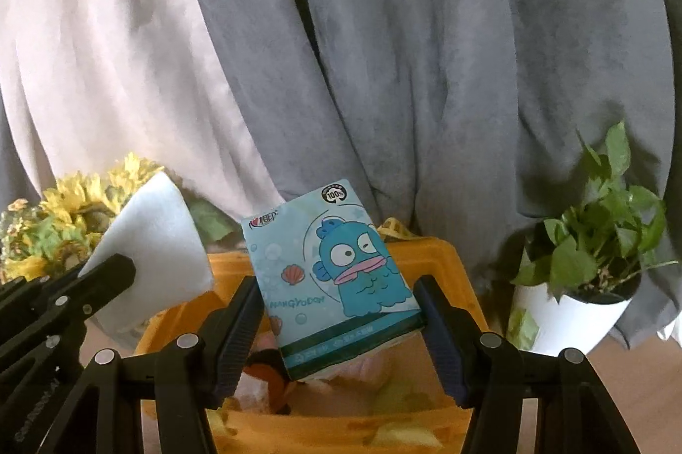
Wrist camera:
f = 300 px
- Would sliding the potted plant rightward in the image start closing the horizontal gap to the blue tissue pack?
- no
- In the camera image, which way should you not move to go from the potted plant toward the blue tissue pack, right or left?
- right
- Raising the minimum range of a depth filter until one of the potted plant or the blue tissue pack is dropped, which goes first?
- the blue tissue pack
- Of the statements the blue tissue pack is nearer or the potted plant is nearer, regarding closeness to the lens, which one is an error?
- the potted plant is nearer
